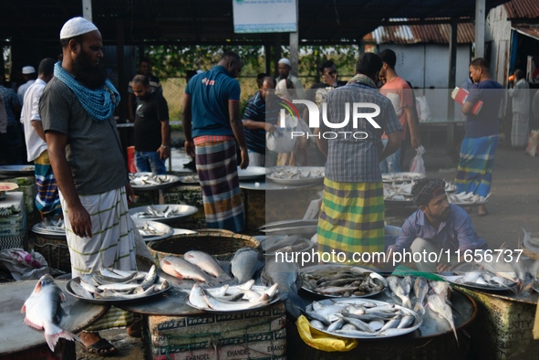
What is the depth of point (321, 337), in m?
2.635
